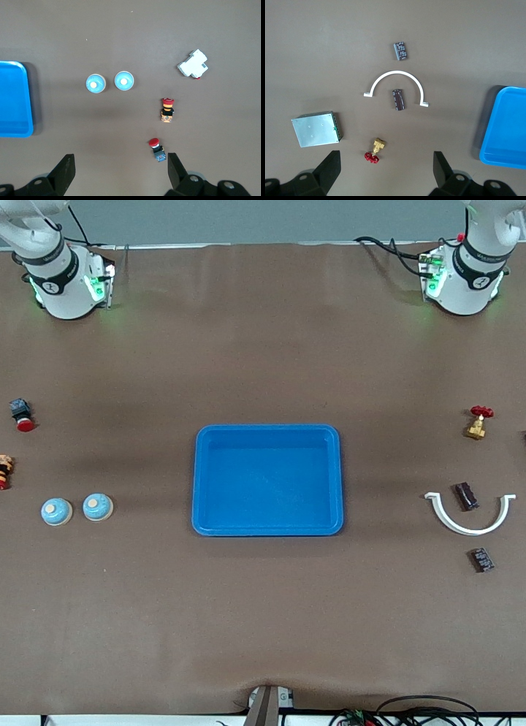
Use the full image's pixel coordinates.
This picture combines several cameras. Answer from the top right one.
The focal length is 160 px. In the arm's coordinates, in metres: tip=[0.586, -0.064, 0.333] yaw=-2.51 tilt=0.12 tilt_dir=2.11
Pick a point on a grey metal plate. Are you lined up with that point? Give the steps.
Grey metal plate: pixel (316, 129)
Where the gripper would land: (394, 98)
Error right in the picture ≈ -0.246 m
Error up in the picture ≈ -0.092 m
Picture right, in the arm's axes = (cos(yaw), sin(yaw)) = (cos(-2.51), sin(-2.51)) = (-0.807, -0.590)
Picture up, in the arm's axes = (-sin(yaw), cos(yaw)) = (0.590, -0.807)
Move = error right · picture right + error up · picture up = -0.246 · (-0.807, -0.590) + (-0.092) · (0.590, -0.807) = (0.144, 0.219) m
Goal = tip + move = (0.586, -0.064) + (0.144, 0.219) = (0.730, 0.155) m
Length of the move = √(0.144² + 0.219²) = 0.262 m
Lined up (within 0.02 m)? 0.262 ≥ 0.02, so no
